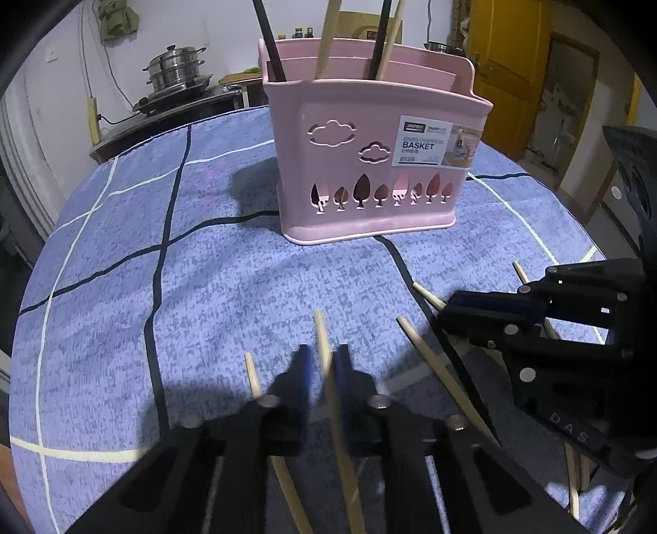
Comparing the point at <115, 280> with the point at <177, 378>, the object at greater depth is the point at <115, 280>.
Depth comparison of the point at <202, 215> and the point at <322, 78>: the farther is the point at <202, 215>.
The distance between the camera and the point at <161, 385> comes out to 11 centimetres.
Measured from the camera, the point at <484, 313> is 11 centimetres away.
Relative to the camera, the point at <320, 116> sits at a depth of 11 centimetres.
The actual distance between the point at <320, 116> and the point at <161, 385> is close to 17 centimetres.
